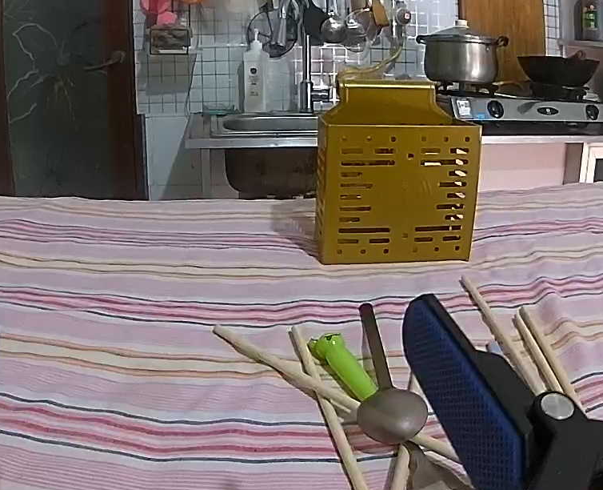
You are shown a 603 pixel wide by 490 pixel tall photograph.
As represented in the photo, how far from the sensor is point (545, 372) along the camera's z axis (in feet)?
0.95

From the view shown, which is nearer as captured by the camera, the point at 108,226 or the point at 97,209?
the point at 108,226

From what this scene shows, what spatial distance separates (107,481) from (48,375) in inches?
3.81

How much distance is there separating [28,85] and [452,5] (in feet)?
5.35

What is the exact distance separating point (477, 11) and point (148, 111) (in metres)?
1.31

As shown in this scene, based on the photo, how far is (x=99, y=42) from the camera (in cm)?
151.1

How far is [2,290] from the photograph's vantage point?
13.80 inches

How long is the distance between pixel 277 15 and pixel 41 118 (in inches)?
36.42

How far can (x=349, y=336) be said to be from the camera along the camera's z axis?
341 mm

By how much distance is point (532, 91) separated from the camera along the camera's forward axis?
1.58 m

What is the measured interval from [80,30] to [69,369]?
5.219ft

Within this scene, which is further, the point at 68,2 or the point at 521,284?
the point at 68,2

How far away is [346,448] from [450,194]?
289mm

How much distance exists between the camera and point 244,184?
1309mm

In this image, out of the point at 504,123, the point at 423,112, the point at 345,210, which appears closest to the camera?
the point at 345,210

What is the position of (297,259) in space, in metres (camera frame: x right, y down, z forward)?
(-0.003, 0.013, 0.463)

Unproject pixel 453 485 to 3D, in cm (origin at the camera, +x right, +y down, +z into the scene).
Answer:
(7.8, 11.6, 21.1)

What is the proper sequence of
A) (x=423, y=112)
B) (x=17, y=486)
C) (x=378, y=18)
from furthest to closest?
(x=378, y=18) → (x=423, y=112) → (x=17, y=486)

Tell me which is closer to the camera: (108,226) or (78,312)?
(78,312)

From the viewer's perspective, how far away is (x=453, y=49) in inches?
53.57

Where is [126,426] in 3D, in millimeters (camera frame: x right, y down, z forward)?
(-86, 99, 238)

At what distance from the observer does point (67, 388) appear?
258 millimetres

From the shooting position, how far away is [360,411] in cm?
24.7
